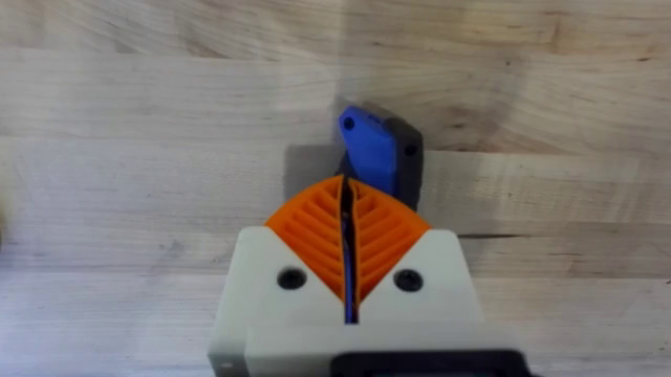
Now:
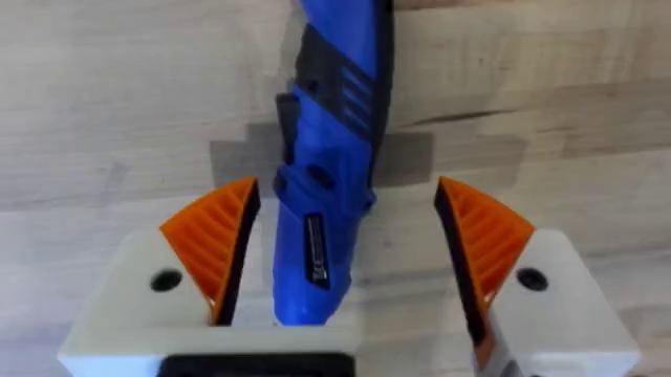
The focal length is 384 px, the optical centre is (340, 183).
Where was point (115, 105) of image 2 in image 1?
[188, 195]
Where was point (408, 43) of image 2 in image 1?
[451, 174]
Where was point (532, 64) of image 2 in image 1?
[552, 201]
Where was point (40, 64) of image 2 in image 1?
[129, 155]
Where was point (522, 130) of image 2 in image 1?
[536, 252]
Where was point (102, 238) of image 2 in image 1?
[147, 303]
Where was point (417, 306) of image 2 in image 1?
out of view
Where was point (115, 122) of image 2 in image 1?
[184, 208]
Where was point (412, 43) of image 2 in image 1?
[455, 175]
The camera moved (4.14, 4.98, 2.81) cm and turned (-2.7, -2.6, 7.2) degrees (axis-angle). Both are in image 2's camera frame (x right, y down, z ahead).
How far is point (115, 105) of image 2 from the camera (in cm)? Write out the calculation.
In image 1: (188, 195)
Lens distortion: small
With the camera's turn undone = (188, 195) rotated by (2.7, 2.6, -7.2) degrees = (209, 194)
Shift in x = 209 - 115 = 94 px
Pixels from centre = 209 - 340 = -131 px
Depth = (focal length * move right - pixels from centre * move ahead) / shift = (384 * 4.14 - (-131) * 2.81) / 94 = (1589.76 - (-368.11)) / 94 = 1957.87 / 94 = 20.8 cm
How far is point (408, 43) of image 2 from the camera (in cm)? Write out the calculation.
In image 1: (451, 174)
Lens distortion: small
With the camera's turn undone = (451, 174) rotated by (2.7, 2.6, -7.2) degrees = (467, 140)
Shift in y = 140 - 43 = 97 px
Pixels from centre = 140 - 183 = -43 px
Depth = (focal length * move down - pixels from centre * move ahead) / shift = (384 * 4.98 - (-43) * 2.81) / 97 = (1912.32 - (-120.83)) / 97 = 2033.15 / 97 = 21.0 cm
